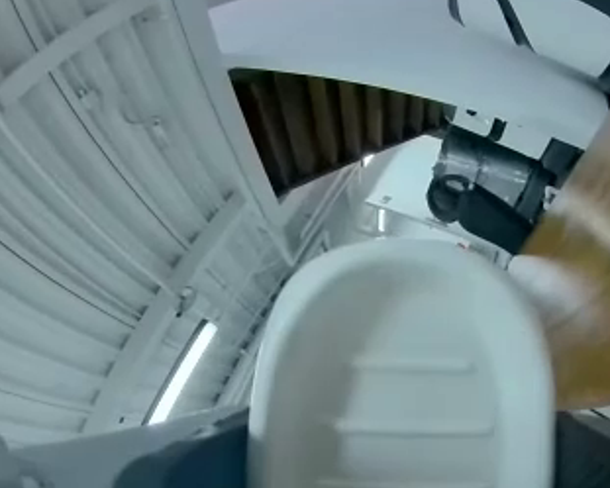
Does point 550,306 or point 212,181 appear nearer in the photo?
point 550,306

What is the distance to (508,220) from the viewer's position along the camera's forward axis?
1.147 metres

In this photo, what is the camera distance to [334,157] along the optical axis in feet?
9.985

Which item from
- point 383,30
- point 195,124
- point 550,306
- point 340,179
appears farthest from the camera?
point 340,179

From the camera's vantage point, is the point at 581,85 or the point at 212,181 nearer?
the point at 581,85

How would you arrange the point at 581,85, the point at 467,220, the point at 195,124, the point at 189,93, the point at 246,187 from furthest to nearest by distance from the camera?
the point at 246,187, the point at 195,124, the point at 189,93, the point at 581,85, the point at 467,220

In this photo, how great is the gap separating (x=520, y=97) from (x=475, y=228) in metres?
0.767

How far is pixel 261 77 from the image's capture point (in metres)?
2.178

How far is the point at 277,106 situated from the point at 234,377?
2881 millimetres

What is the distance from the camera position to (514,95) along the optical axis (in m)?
1.081

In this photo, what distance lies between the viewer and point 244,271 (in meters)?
3.252

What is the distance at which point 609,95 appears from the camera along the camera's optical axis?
0.989 metres

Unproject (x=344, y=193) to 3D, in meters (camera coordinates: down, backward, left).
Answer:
(-0.754, -4.346, -0.554)

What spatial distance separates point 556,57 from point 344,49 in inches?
43.79

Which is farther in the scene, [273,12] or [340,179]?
[340,179]

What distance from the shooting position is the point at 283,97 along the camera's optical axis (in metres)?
2.378

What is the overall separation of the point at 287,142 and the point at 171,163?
105.4 centimetres

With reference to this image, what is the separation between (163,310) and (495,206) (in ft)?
7.513

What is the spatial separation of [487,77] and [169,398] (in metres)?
3.033

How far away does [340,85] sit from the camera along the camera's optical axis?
252.1 cm

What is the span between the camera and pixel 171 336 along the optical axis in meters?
2.601

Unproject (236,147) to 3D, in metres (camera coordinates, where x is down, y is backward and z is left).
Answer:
(-0.698, -2.229, 0.519)

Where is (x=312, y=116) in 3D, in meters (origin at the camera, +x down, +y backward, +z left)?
(-1.189, -2.736, -0.033)
